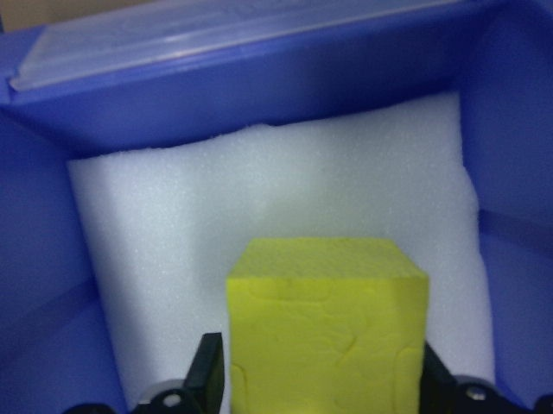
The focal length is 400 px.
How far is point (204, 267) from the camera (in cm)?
20.3
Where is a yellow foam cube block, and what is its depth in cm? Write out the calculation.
Position in the image: (327, 310)
Opposite edges: (231, 326), (424, 326)
Size in the image = 424 - 231 = 193 px
Actual size ≈ 6.0 cm
Distance from the camera = focal length × actual size / size in the image = 400 × 6.0 / 193 = 12.4 cm
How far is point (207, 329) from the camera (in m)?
0.207
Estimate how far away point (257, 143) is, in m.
0.197
